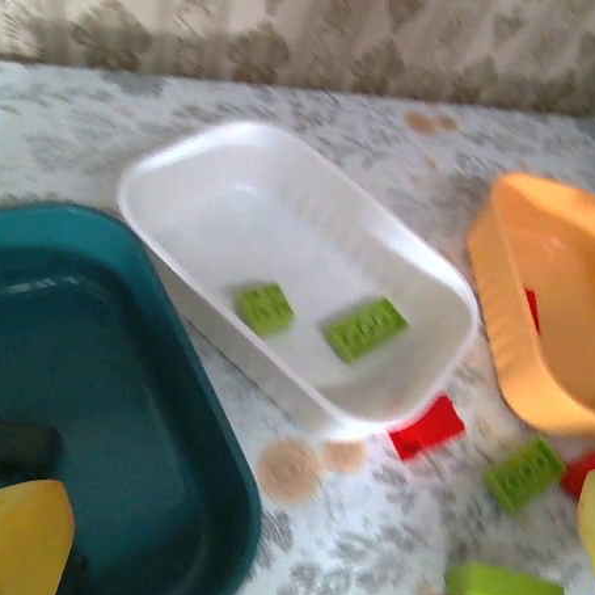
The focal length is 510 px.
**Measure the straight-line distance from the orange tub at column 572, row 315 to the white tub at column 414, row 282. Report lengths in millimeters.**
192 mm

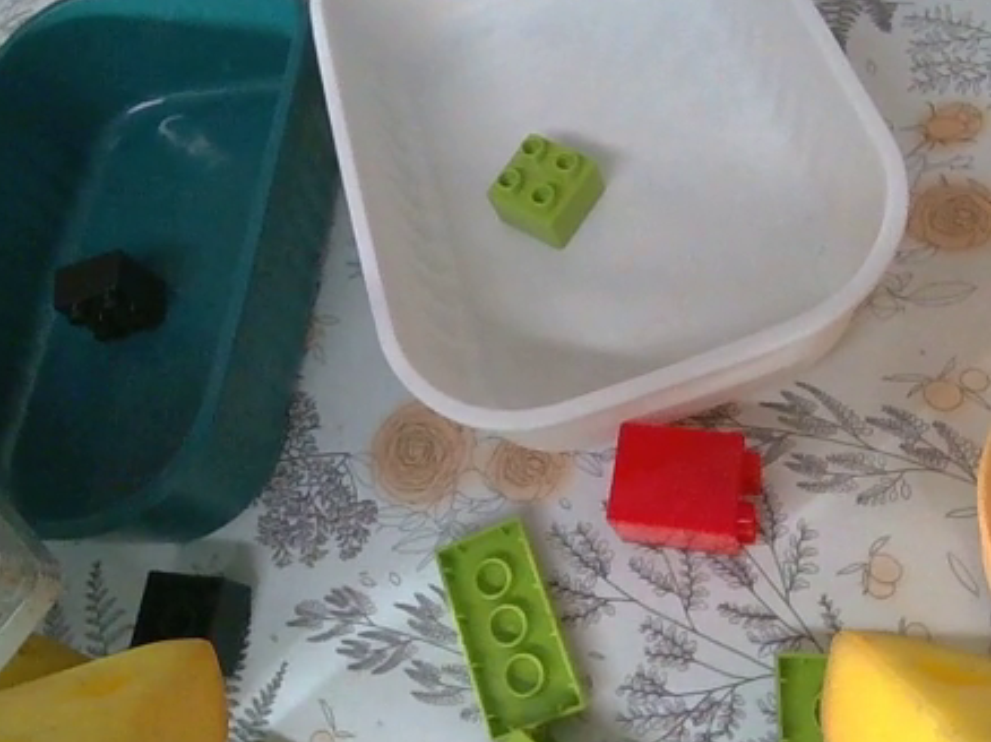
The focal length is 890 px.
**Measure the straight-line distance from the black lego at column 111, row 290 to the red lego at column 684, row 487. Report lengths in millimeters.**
242 mm

